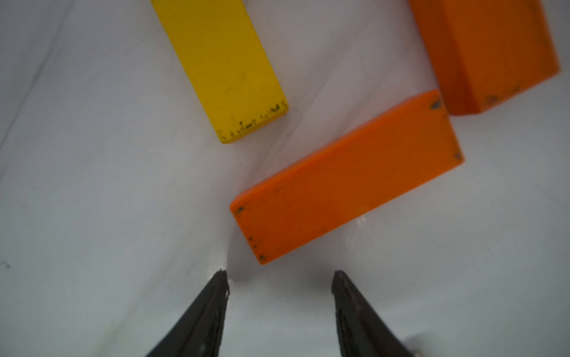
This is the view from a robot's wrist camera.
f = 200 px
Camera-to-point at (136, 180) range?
0.098 metres

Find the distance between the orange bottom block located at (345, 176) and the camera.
0.081 metres

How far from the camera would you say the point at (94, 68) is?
0.091 metres

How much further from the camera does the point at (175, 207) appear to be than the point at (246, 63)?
0.025 metres

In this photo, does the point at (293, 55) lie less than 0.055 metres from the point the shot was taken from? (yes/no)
No

